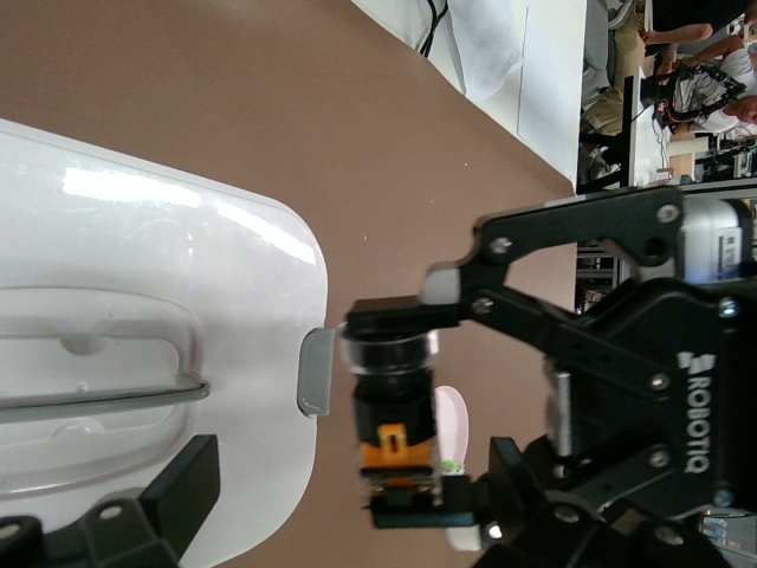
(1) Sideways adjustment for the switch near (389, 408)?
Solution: To line the gripper up with the switch near (389, 408), it needs to move 1.3 cm to the right.
